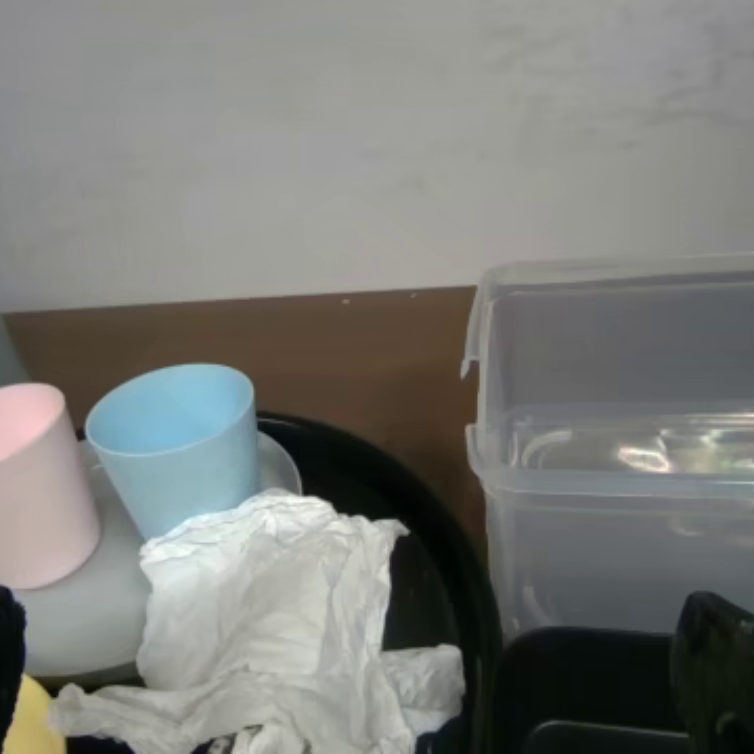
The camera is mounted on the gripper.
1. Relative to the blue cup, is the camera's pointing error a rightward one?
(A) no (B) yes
B
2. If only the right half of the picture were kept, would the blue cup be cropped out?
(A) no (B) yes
B
